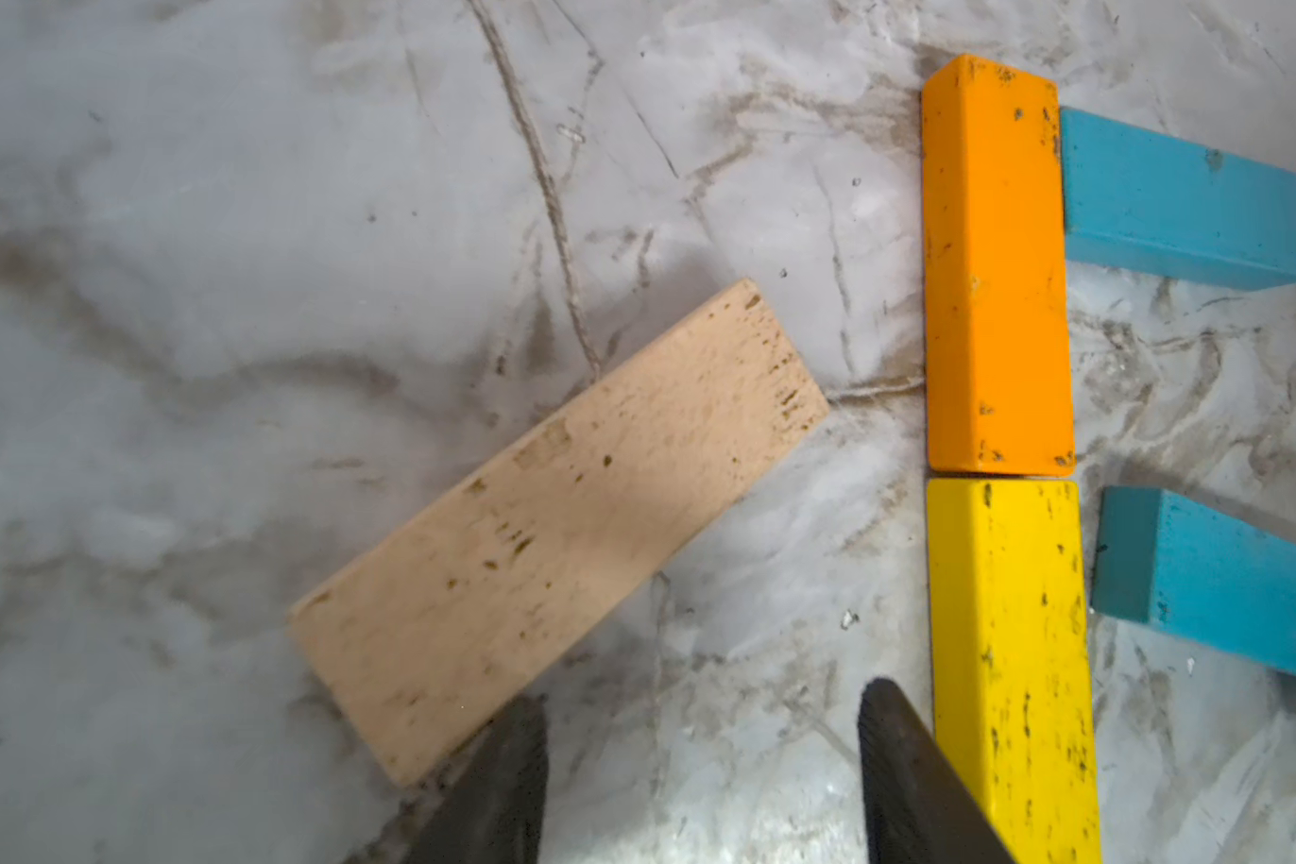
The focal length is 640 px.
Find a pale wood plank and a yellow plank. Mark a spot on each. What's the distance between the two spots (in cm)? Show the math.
Pale wood plank: pixel (560, 532), depth ≈ 10.1 cm
Yellow plank: pixel (1012, 661), depth ≈ 12.6 cm
Difference in the image plane ≈ 9.0 cm
Depth difference = 12.6 - 10.1 = 2.5 cm
Straight-line distance = √(difference in the image plane² + depth difference²) = √(9.0² + 2.5²) = 9.3 cm
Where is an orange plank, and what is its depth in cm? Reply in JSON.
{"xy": [997, 267], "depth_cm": 13.8}
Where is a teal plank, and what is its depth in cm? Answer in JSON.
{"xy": [1179, 198], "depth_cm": 16.0}
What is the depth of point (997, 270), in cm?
13.8
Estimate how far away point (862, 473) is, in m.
0.137
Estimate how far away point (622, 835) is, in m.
0.112
